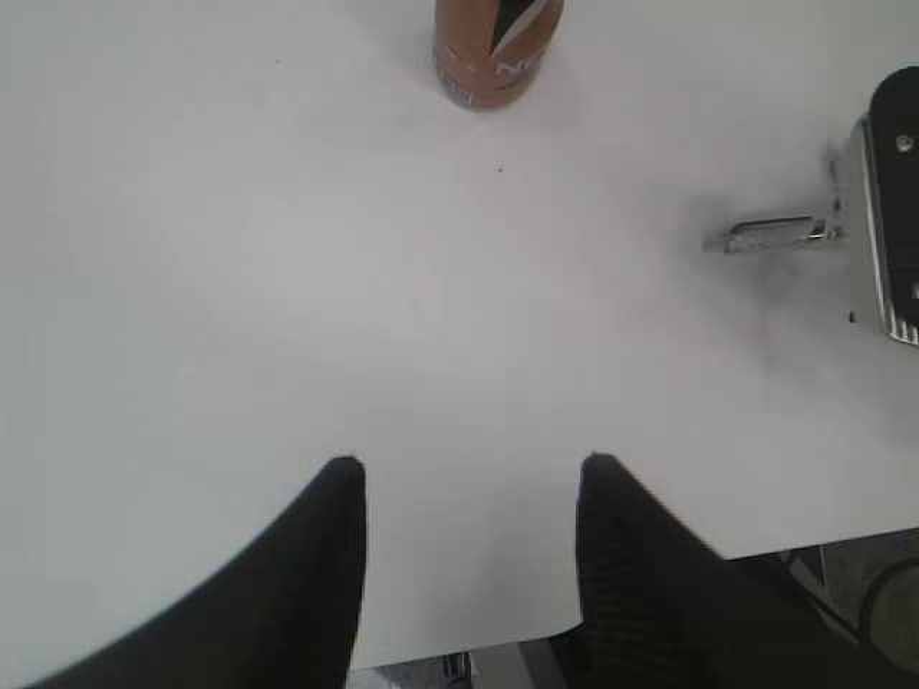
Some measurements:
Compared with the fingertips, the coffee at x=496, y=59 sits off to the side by 12mm right.
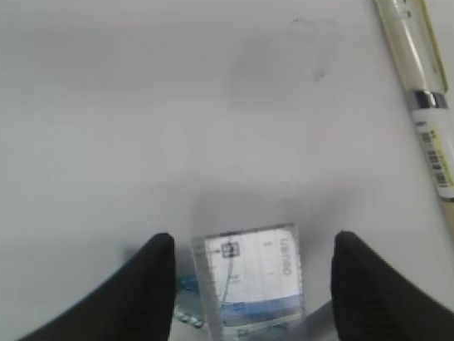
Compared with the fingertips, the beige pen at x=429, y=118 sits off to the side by 58mm right.
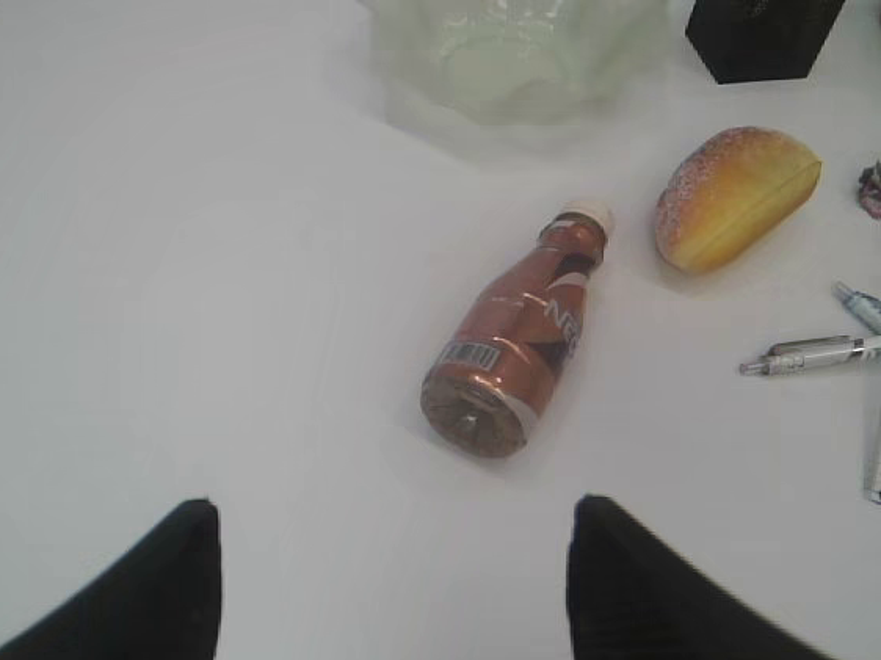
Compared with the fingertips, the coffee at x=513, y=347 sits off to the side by 59mm right.
